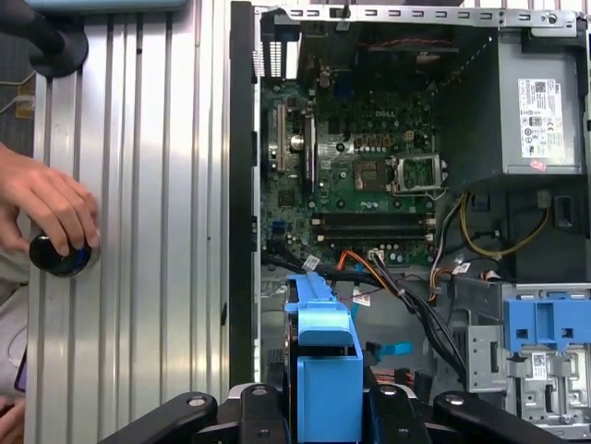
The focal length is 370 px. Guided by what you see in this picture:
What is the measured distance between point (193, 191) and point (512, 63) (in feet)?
1.29

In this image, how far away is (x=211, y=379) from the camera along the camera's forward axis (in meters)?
0.48

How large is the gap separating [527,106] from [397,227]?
193mm

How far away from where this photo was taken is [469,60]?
0.40 metres

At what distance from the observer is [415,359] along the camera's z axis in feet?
1.55

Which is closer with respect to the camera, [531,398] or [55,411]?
[531,398]

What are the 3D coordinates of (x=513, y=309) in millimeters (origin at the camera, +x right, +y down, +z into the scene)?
(199, 75, 327)

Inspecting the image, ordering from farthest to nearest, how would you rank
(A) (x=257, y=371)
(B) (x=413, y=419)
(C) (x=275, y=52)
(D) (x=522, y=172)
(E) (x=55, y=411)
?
(E) (x=55, y=411) > (C) (x=275, y=52) > (D) (x=522, y=172) > (A) (x=257, y=371) > (B) (x=413, y=419)

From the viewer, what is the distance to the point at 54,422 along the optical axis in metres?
0.47

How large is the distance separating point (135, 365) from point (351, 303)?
11.68 inches

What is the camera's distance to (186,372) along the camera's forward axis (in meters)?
0.48

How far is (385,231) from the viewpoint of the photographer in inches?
18.57

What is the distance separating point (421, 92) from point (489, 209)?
0.602ft

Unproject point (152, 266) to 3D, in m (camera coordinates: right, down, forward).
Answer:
(-0.187, 0.054, 0.487)

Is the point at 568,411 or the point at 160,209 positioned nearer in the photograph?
the point at 568,411

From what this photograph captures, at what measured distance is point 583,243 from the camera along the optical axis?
0.36 metres

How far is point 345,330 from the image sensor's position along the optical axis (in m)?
0.12

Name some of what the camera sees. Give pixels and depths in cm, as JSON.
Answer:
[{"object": "round black knob", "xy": [57, 257], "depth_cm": 42.8}]
